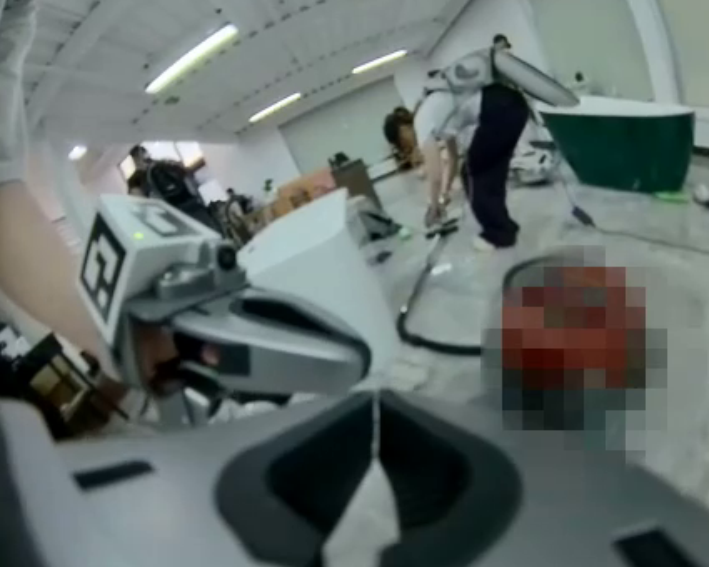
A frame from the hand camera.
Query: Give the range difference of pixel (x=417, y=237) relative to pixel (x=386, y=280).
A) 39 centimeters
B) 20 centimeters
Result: A
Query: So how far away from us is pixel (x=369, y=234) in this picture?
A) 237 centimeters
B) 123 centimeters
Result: A
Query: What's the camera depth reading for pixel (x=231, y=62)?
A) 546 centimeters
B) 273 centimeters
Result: B
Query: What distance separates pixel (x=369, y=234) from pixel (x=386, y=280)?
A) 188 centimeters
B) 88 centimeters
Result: B
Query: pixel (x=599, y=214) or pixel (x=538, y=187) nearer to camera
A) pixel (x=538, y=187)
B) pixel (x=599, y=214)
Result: B
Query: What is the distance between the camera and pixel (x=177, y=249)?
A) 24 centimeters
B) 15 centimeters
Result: B
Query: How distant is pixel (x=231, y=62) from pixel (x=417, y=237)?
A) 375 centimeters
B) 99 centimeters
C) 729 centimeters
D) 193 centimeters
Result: A
